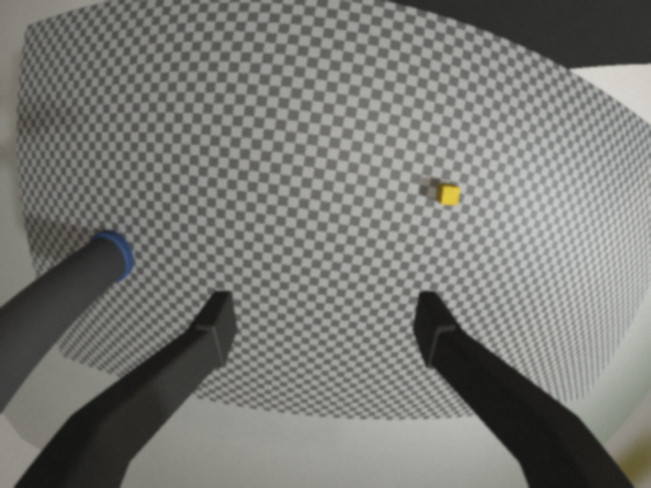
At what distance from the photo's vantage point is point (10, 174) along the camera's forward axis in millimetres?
1221

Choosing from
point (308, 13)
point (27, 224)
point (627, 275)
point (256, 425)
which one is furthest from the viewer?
point (256, 425)

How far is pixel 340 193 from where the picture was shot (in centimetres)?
41.7

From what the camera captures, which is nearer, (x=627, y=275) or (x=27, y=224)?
(x=27, y=224)

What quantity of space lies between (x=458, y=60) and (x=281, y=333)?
19.45 inches

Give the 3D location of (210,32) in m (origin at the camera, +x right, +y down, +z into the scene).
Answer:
(-0.152, -0.280, 0.331)

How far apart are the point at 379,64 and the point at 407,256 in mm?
272

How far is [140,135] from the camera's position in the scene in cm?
37.9

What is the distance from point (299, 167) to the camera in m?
0.403

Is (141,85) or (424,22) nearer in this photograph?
(424,22)

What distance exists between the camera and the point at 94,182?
0.401 meters

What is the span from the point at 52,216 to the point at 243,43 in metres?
0.450

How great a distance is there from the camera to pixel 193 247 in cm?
44.4

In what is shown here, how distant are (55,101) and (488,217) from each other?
0.727 metres

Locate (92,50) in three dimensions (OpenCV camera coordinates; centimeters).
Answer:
(-35.8, -29.7, 32.2)

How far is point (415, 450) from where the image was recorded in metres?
2.087

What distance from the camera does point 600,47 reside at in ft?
1.751

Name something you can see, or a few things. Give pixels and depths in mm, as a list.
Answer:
- cube (446,193): 391 mm
